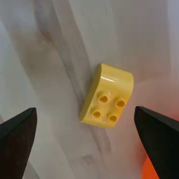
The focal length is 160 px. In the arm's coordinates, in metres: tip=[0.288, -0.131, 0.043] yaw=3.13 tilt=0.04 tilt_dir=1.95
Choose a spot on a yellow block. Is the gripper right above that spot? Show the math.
Yellow block: pixel (107, 101)
Spot straight below the gripper: (84, 85)
Offset right in the image ≈ 0.018 m
Offset up in the image ≈ -0.006 m
Image right, in the arm's axes = (cos(yaw), sin(yaw)) = (cos(3.13), sin(3.13)) = (-1.000, 0.012)
Image up, in the arm's axes = (-sin(yaw), cos(yaw)) = (-0.012, -1.000)
Move = offset right · image right + offset up · image up = 0.018 · (-1.000, 0.012) + (-0.006) · (-0.012, -1.000) = (-0.018, 0.006) m
Goal = tip + move = (0.288, -0.131) + (-0.018, 0.006) = (0.270, -0.125) m
Distance to move = √((-0.018)² + 0.006²) = 0.019 m
Lined up (within 0.02 m)? 0.019 < 0.02, so yes
